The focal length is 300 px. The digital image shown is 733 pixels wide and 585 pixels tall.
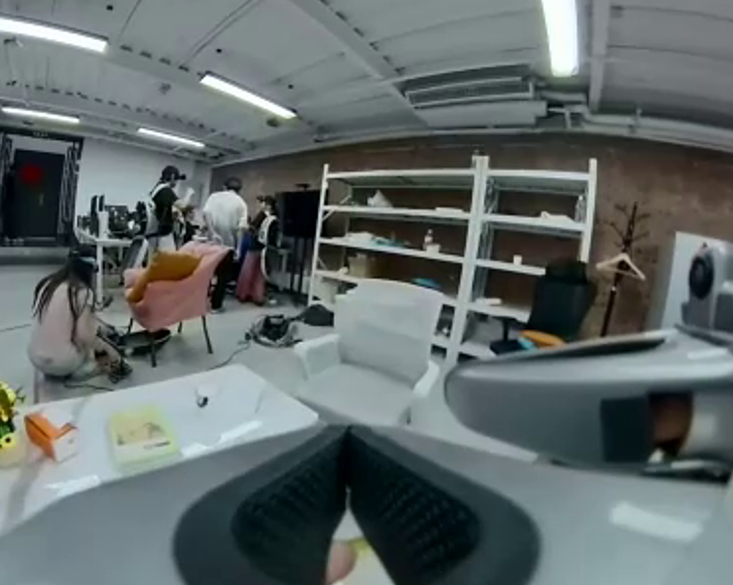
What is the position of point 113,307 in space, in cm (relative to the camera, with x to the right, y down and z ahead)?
(-278.2, 19.4, 264.2)

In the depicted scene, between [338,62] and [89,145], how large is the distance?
5260mm

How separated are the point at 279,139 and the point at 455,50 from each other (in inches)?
148.51

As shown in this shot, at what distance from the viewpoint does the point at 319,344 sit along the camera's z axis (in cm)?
136.2

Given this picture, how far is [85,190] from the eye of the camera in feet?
13.599

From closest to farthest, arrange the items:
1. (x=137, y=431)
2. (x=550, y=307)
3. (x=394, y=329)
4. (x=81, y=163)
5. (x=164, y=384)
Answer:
(x=137, y=431)
(x=164, y=384)
(x=394, y=329)
(x=550, y=307)
(x=81, y=163)

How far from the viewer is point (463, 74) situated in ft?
7.993

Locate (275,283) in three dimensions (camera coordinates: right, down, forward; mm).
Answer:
(-1544, -146, 4913)

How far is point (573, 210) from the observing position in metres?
2.698

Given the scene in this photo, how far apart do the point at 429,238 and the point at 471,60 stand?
1.773 meters

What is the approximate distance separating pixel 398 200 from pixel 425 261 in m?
0.906

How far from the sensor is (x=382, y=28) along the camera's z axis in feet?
6.585

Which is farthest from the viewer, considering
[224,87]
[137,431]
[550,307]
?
[224,87]

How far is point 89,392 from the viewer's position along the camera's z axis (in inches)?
50.23

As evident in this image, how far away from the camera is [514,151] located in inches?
116.60

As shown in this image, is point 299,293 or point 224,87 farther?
point 299,293

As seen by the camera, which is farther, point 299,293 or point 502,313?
point 299,293

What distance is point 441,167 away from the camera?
11.273 feet

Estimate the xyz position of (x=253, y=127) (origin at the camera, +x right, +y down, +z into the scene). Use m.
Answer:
(-1.967, -2.938, 4.610)

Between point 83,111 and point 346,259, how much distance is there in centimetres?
473.7

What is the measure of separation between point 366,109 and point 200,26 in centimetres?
233.0

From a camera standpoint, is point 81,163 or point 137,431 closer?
point 137,431

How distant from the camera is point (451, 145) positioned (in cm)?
336.0
